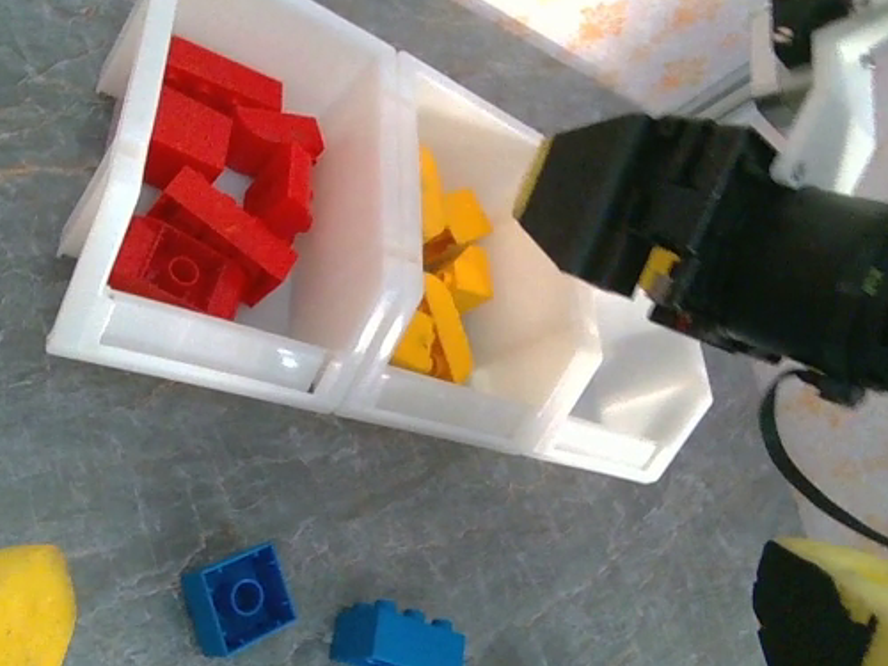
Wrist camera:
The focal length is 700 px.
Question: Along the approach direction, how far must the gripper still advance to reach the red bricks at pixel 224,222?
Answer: The red bricks at pixel 224,222: 22.1 cm.

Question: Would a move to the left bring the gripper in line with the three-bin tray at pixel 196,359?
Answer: Yes

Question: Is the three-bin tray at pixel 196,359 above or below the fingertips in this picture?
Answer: The three-bin tray at pixel 196,359 appears above the fingertips in the picture.

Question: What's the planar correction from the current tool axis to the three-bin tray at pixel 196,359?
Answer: The gripper should go 8.2 cm to the left and 5.9 cm down.

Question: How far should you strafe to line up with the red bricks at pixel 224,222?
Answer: Looks like 8.1 cm to the left.

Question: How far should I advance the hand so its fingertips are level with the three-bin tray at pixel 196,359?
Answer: The three-bin tray at pixel 196,359: 16.5 cm.

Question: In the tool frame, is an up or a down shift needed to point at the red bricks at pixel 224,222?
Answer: To aim directly at the red bricks at pixel 224,222, the end effector must shift, in its own frame, down.

